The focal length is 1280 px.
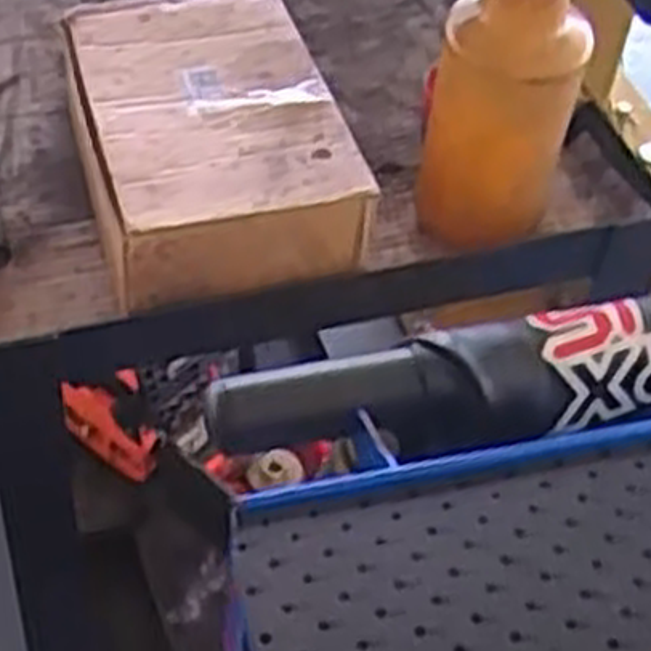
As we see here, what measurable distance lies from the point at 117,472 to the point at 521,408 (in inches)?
39.50

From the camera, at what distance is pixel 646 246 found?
852 millimetres

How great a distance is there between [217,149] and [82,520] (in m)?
0.884

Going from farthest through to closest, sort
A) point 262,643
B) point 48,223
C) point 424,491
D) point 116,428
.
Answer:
point 116,428 > point 48,223 > point 424,491 > point 262,643

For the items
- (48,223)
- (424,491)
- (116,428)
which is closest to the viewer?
(424,491)

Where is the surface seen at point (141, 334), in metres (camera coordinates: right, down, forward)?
(-0.112, 0.005, 0.775)

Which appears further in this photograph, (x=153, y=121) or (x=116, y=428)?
(x=116, y=428)

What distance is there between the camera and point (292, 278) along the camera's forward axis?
794 mm

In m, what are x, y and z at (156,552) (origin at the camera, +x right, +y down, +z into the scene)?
(-0.211, 0.281, 1.593)

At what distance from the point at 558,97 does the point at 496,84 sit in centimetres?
3.8

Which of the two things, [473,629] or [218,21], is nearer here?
[473,629]

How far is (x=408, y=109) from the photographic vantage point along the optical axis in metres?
0.943

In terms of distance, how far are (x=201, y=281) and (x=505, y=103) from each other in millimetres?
210

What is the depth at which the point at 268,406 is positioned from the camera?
615 mm

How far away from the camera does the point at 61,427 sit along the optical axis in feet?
5.036

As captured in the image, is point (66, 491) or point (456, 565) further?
point (66, 491)

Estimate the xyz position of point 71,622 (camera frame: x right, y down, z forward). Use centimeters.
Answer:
(-30.8, 36.0, 155.0)

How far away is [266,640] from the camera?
0.484m

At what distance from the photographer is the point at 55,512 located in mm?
1564

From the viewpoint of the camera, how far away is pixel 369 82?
97.2 cm

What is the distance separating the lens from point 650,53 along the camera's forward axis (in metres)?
2.386

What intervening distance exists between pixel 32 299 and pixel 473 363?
0.323 meters

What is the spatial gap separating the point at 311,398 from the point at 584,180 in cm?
37.4
